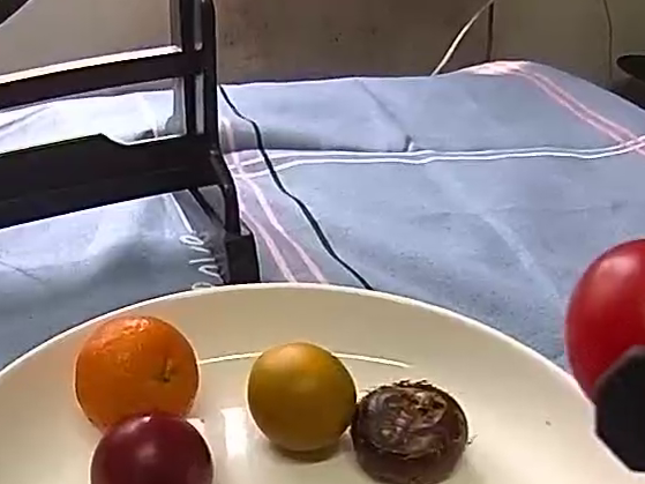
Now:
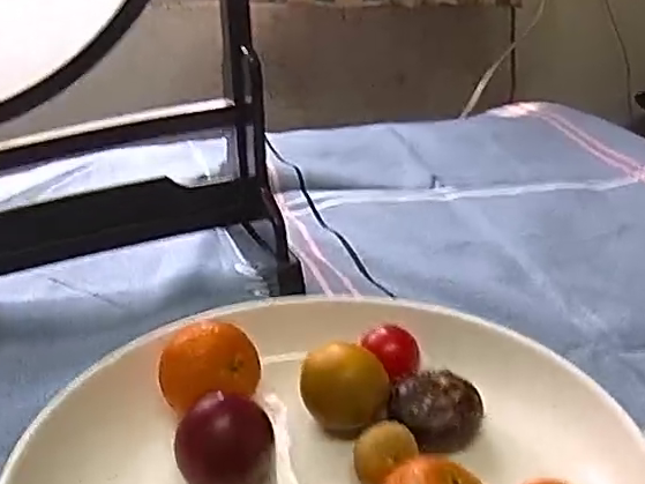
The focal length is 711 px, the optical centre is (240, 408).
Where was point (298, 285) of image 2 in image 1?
[250, 262]
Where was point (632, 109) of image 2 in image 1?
[614, 72]
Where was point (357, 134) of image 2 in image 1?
[322, 87]
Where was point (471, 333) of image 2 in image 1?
[451, 332]
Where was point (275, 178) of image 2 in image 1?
[228, 135]
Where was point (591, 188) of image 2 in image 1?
[580, 158]
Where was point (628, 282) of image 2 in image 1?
hidden
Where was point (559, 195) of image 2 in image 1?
[544, 164]
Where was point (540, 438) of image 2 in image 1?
[536, 470]
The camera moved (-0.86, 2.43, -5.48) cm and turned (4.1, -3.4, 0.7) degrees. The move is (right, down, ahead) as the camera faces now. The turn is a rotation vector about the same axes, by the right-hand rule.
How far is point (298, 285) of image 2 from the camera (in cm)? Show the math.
Match in image 1: (250, 262)
Lens distortion: small
With the camera's turn undone = (250, 262) rotated by (-4.1, 3.4, -0.7) degrees = (290, 314)
Shift in y = 314 - 285 = 29 px
Pixels from centre = 314 - 408 = -94 px
Depth = (focal length × move down - pixels from centre × move ahead) / shift = (711 × 2.43 - (-94) × (-5.48)) / 29 = (1727.73 - 515.12) / 29 = 1212.61 / 29 = 41.8 cm
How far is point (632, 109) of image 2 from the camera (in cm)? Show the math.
Match in image 1: (614, 72)
Lens distortion: too large to triangulate
Depth ≈ 116.6 cm
